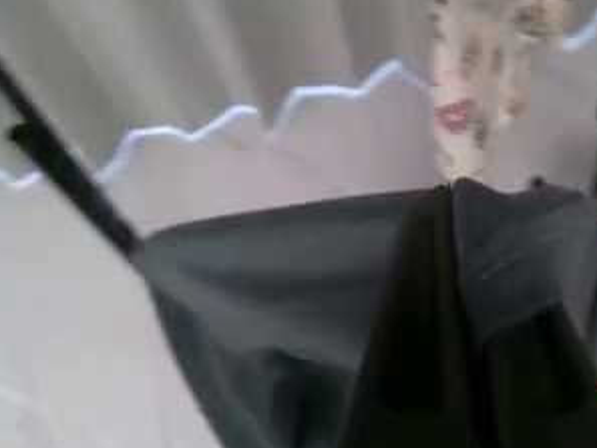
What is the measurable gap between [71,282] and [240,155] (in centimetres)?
45.8

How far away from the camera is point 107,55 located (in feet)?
4.74

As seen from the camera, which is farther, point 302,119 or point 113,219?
point 302,119

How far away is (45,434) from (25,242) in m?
0.45

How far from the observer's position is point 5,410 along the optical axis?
53.53 inches

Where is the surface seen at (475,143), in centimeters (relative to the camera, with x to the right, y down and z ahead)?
(18.9, -8.5, 67.3)

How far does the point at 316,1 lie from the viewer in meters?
1.37

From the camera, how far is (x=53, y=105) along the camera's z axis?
4.843 feet

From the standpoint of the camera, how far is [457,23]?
600 mm

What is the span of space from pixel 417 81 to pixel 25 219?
0.96 metres

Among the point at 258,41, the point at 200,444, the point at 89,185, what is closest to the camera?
the point at 89,185

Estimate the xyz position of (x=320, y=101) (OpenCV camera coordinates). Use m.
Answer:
(0.061, -0.297, 1.601)

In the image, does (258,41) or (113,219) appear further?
(258,41)

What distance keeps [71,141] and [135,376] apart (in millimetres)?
561

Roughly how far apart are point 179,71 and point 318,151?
1.151 feet

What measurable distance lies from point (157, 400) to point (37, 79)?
0.70 meters

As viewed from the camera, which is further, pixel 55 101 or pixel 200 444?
pixel 55 101

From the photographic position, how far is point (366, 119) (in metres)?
1.55

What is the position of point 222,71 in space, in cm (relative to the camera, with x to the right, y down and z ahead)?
(-16.2, -34.1, 150.2)

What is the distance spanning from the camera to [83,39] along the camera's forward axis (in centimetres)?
140.9

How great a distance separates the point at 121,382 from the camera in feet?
4.40

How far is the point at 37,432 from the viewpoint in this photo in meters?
1.32

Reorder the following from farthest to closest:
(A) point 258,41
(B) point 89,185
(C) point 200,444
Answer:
(A) point 258,41 → (C) point 200,444 → (B) point 89,185
